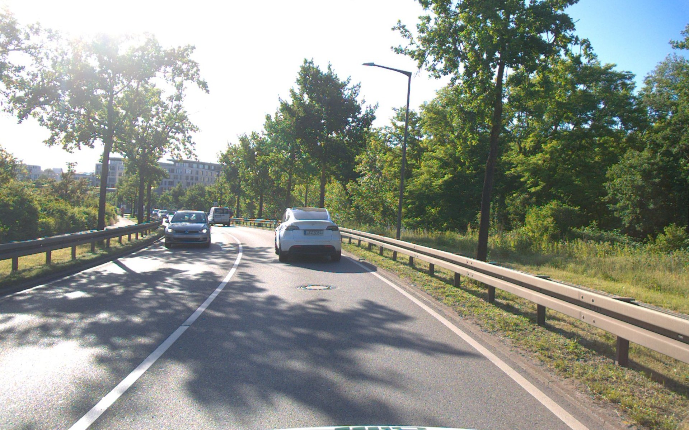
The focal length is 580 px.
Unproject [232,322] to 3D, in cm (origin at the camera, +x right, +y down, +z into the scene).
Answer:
(-163, 147, 806)

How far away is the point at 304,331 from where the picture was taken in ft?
24.4

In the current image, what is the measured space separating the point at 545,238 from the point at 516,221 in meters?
8.25

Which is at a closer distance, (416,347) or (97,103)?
(416,347)

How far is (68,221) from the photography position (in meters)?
28.9

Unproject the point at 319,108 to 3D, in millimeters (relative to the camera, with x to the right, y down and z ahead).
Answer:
(-1760, -5694, 33623)

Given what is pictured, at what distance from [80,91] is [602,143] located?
29.8 m

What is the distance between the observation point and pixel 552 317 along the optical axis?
8.40m

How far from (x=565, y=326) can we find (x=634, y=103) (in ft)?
99.8

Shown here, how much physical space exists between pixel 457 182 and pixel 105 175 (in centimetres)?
2599

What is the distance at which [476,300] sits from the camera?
9.71 metres

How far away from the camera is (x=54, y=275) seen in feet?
42.7

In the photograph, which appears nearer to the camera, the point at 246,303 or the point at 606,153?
the point at 246,303

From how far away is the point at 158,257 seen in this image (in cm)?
1865

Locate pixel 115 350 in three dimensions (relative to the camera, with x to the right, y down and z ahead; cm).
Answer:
(-258, 146, 639)

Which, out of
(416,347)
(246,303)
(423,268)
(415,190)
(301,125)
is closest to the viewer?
(416,347)

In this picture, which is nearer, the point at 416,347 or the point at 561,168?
the point at 416,347

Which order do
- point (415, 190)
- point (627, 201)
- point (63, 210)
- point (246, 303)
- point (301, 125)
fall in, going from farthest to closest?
point (415, 190) → point (301, 125) → point (63, 210) → point (627, 201) → point (246, 303)

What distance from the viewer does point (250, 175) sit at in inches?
2288

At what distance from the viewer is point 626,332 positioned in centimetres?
513

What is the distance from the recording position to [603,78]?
33807 millimetres

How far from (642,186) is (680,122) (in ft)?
9.50

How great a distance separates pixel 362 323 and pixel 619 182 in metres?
20.7
